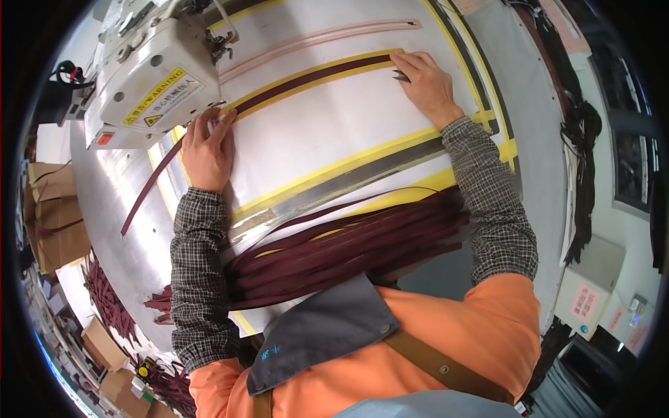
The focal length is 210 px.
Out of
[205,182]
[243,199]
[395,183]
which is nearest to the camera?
[205,182]

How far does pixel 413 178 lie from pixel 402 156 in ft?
0.173

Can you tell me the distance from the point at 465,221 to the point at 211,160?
512 mm

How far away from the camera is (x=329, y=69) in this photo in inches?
12.37

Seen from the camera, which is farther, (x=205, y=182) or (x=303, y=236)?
(x=303, y=236)

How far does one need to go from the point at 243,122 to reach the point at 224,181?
10.7 centimetres

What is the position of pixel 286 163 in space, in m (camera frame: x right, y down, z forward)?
(-0.097, -0.096, 0.352)

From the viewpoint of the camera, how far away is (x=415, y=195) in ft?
1.333

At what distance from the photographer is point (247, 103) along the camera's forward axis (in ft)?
1.007

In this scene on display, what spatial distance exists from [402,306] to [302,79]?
0.397 m

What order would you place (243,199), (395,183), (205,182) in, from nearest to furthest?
(205,182) < (243,199) < (395,183)

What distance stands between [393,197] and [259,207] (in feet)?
0.826

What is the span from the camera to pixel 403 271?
44.2cm

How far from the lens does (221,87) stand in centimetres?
29.1

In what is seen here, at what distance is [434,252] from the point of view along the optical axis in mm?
446

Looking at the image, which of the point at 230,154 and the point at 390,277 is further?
the point at 390,277

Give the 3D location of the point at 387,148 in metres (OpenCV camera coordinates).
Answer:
(0.083, -0.129, 0.372)

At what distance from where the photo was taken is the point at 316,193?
37.6 cm

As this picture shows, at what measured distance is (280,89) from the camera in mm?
312

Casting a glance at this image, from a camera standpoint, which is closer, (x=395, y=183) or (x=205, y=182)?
(x=205, y=182)

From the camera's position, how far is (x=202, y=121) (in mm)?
266

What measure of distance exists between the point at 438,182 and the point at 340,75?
0.284m

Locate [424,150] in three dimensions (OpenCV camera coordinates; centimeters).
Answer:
(16.3, -13.7, 39.0)
